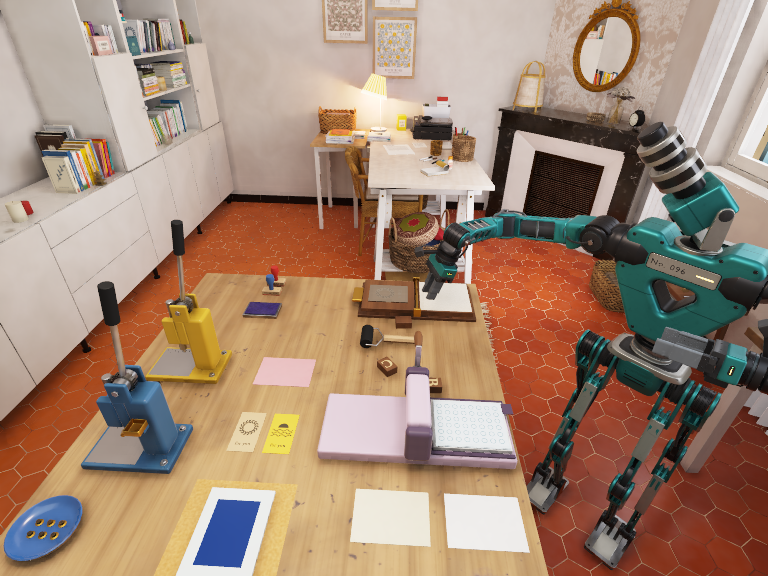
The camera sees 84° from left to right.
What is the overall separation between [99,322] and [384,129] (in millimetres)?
2757

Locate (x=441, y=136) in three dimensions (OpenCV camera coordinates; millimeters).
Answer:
(494, -1303, 3665)

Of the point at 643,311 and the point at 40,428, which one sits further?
the point at 40,428

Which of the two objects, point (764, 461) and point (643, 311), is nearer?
point (643, 311)

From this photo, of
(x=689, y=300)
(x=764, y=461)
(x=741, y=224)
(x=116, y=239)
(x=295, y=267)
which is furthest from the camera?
(x=295, y=267)

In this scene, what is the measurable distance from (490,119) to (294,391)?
143.61 inches

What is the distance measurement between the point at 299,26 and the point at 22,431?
3503 millimetres

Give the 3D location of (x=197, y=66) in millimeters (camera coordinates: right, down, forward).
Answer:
(-1570, -1865, 3589)

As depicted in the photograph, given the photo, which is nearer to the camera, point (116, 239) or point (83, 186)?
point (83, 186)

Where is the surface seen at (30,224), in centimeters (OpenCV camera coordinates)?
(-170.7, -30.7, 205.8)

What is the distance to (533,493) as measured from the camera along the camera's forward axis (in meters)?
1.778

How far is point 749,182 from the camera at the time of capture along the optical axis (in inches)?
96.31

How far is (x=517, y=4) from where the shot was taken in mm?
3508

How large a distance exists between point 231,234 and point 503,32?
2.943m

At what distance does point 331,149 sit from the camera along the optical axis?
3.631 metres

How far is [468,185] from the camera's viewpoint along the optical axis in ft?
8.904

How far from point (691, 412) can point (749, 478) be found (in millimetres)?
1045

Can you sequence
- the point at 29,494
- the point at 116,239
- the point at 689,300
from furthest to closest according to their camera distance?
the point at 116,239, the point at 29,494, the point at 689,300

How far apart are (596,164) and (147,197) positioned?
133.68 inches

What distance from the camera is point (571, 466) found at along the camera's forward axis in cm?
192.5

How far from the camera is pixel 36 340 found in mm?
2090

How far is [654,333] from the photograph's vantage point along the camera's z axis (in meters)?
1.152

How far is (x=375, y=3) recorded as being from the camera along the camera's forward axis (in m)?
3.542
